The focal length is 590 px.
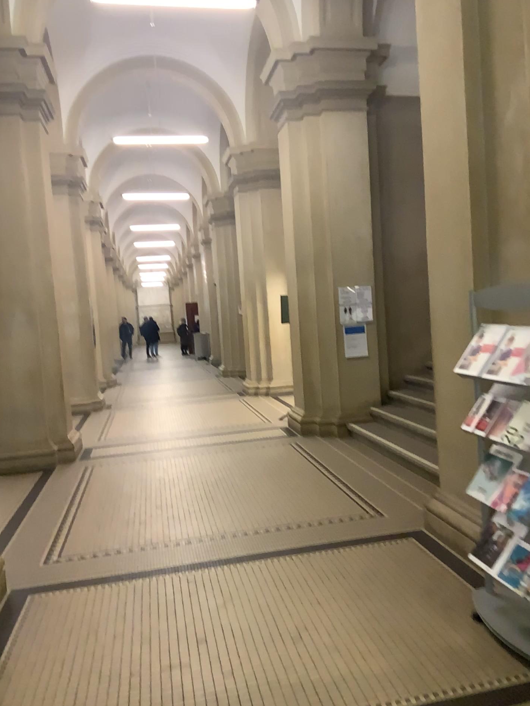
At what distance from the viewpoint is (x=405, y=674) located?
2481mm

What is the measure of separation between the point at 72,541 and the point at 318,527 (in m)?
1.73

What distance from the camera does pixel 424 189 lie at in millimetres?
3717

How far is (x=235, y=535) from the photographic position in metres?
4.13

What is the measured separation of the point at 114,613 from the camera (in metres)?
3.13

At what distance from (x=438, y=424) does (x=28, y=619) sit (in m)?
2.71

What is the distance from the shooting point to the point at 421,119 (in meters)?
3.56

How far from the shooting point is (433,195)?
11.9 ft

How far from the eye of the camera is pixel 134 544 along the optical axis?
4.08 meters

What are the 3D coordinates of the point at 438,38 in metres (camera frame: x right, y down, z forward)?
(1.00, -1.80, 3.38)

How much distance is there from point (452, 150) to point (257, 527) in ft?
9.23

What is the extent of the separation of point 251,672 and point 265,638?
254 millimetres

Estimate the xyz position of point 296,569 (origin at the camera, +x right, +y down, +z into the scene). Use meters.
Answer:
(0.19, 1.29, 3.54)

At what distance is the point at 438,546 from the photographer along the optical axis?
3738 mm

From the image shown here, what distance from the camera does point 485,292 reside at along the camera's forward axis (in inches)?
112

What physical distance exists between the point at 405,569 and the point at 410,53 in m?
3.25

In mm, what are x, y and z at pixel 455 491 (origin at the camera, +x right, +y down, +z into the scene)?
(1228, 891, 3829)

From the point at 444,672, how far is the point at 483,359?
1.33m
